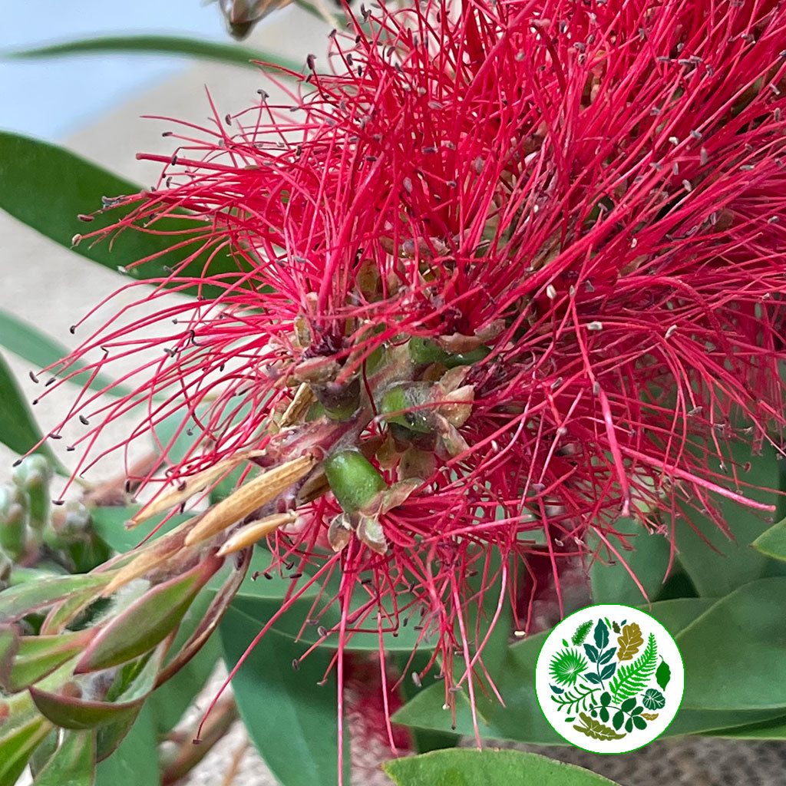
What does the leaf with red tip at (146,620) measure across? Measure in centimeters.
0.4 centimetres.
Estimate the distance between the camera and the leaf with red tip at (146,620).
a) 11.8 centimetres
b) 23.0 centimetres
a
